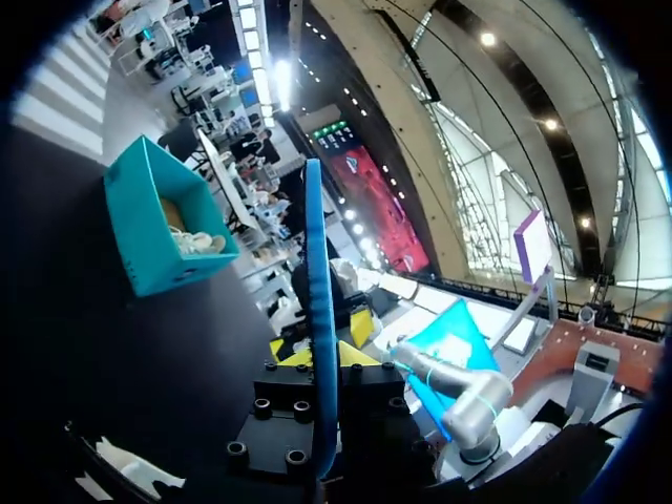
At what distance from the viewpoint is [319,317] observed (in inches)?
2.69

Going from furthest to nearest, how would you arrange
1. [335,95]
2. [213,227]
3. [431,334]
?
1. [335,95]
2. [431,334]
3. [213,227]

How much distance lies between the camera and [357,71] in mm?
4859

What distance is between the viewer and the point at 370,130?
20.181ft

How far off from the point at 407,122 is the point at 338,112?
268.2cm

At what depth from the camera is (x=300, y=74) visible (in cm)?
560.7

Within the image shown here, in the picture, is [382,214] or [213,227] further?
[382,214]

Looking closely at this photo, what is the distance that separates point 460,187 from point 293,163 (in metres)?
4.955

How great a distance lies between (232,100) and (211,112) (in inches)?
32.19

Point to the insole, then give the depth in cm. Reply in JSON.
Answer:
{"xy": [317, 316], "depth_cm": 6.8}

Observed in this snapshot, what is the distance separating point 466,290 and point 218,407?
566.8 centimetres

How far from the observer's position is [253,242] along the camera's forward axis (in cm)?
249.7

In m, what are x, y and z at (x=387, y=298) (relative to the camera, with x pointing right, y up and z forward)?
(1.533, -1.174, 6.088)

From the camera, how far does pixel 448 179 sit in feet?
17.141

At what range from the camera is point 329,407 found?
2.53 inches

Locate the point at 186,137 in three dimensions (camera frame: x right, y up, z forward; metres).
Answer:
(-1.098, 0.896, 1.206)

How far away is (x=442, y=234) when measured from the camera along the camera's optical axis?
571.8 cm

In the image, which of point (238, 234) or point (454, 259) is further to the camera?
point (454, 259)
